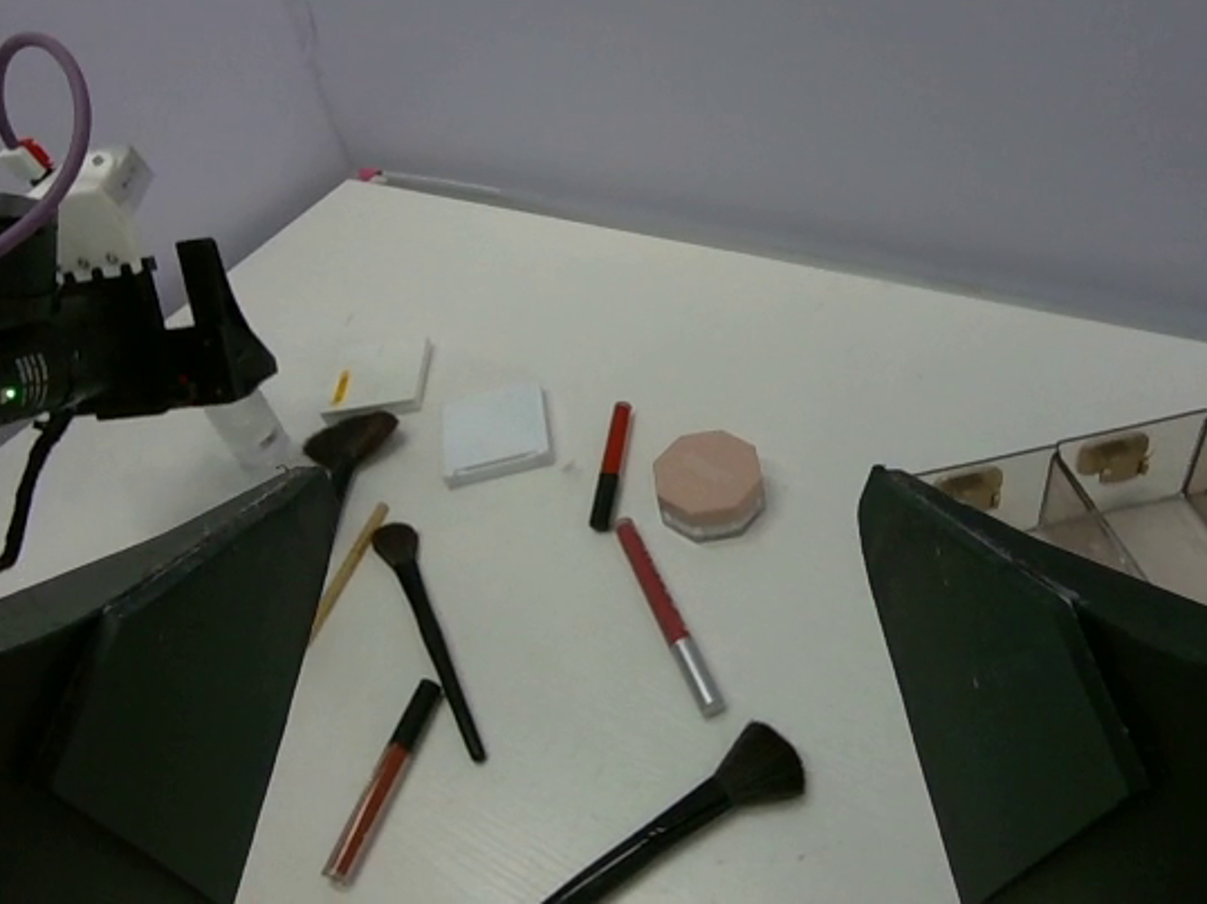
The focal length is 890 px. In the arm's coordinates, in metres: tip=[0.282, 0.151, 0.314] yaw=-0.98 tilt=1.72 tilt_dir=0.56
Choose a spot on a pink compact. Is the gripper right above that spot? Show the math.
Pink compact: at (707, 483)
Spot straight below the gripper: below the picture
Error right in the picture ≈ 0.009 m
Error up in the picture ≈ 0.252 m
Picture right, in the arm's axes = (cos(yaw), sin(yaw)) = (cos(-0.98), sin(-0.98)) = (0.557, -0.830)
Picture up, in the arm's axes = (-sin(yaw), cos(yaw)) = (0.830, 0.557)
Move = error right × picture right + error up × picture up = 0.009 × (0.557, -0.830) + 0.252 × (0.830, 0.557) = (0.214, 0.133) m
New position = tip + move = (0.282, 0.151) + (0.214, 0.133) = (0.496, 0.284) m
Length of the move = √(0.214² + 0.133²) = 0.252 m
Lined up (within 0.02 m)? 0.252 ≥ 0.02, so no
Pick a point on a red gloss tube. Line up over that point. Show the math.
Red gloss tube: at (380, 781)
Spot straight below the gripper: below the picture
Error right in the picture ≈ -0.171 m
Error up in the picture ≈ 0.099 m
Picture right, in the arm's axes = (cos(yaw), sin(yaw)) = (cos(-0.98), sin(-0.98)) = (0.557, -0.830)
Picture up, in the arm's axes = (-sin(yaw), cos(yaw)) = (0.830, 0.557)
Move = error right × picture right + error up × picture up = -0.171 × (0.557, -0.830) + 0.099 × (0.830, 0.557) = (-0.013, 0.197) m
New position = tip + move = (0.282, 0.151) + (-0.013, 0.197) = (0.269, 0.348) m
Length of the move = √((-0.013)² + 0.197²) = 0.197 m
Lined up before the move (within 0.02 m)? 0.197 ≥ 0.02, so no
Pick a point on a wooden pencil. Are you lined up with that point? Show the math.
Wooden pencil: at (348, 568)
Spot straight below the gripper: below the picture
Error right in the picture ≈ -0.222 m
Error up in the picture ≈ 0.239 m
Picture right, in the arm's axes = (cos(yaw), sin(yaw)) = (cos(-0.98), sin(-0.98)) = (0.557, -0.830)
Picture up, in the arm's axes = (-sin(yaw), cos(yaw)) = (0.830, 0.557)
Move = error right × picture right + error up × picture up = -0.222 × (0.557, -0.830) + 0.239 × (0.830, 0.557) = (0.075, 0.317) m
New position = tip + move = (0.282, 0.151) + (0.075, 0.317) = (0.357, 0.468) m
Length of the move = √(0.075² + 0.317²) = 0.326 m
Lined up (within 0.02 m)? 0.326 ≥ 0.02, so no
